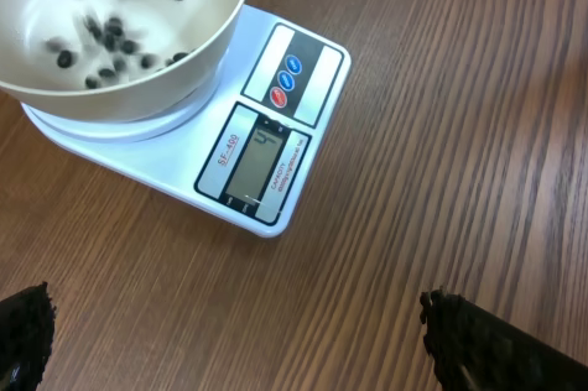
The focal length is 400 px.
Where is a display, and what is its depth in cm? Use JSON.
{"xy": [245, 186], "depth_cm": 25.2}
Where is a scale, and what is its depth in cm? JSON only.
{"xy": [220, 151], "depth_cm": 25.6}
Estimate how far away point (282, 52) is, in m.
0.28
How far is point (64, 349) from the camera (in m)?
0.23
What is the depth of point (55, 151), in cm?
27.5
